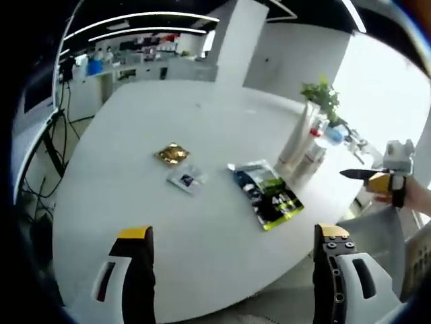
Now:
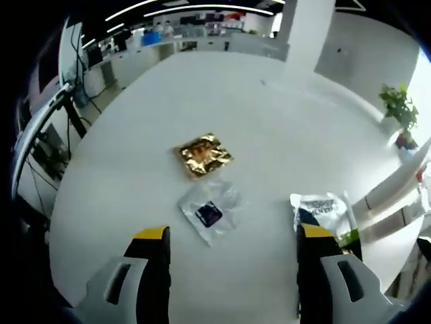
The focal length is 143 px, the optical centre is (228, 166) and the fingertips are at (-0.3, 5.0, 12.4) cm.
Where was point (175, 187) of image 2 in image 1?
[160, 173]
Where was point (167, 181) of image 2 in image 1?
[155, 171]
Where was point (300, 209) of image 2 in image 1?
[239, 171]
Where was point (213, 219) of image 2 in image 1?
[189, 181]
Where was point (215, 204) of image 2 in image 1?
[188, 175]
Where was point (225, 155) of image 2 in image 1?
[186, 152]
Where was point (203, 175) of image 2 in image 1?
[176, 164]
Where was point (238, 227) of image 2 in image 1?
[204, 184]
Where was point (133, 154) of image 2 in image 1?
[123, 161]
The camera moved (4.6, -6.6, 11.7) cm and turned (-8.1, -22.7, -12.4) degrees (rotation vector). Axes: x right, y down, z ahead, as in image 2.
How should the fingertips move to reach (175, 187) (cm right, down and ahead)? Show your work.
In image 1: (160, 173)
Lens distortion: too large to triangulate
Estimated depth ≈ 15.7 cm
Right of the camera ≈ -6.2 cm
Down from the camera ≈ 2.5 cm
From the fingertips = (right, down, depth) - fingertips = (-6.2, 2.5, 15.7) - (-0.3, 5.0, 12.4) = (-5.9, -2.5, 3.3) cm
Would closing now pinch that exact spot? no
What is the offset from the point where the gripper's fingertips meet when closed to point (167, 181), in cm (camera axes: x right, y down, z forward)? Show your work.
In image 1: (155, 171)
Lens distortion: too large to triangulate
Estimated depth ≈ 16.0 cm
Right of the camera ≈ -7.4 cm
Down from the camera ≈ 1.9 cm
From the fingertips = (right, down, depth) - fingertips = (-7.4, 1.9, 16.0) - (-0.3, 5.0, 12.4) = (-7.1, -3.1, 3.6) cm
Would closing now pinch that exact spot? no
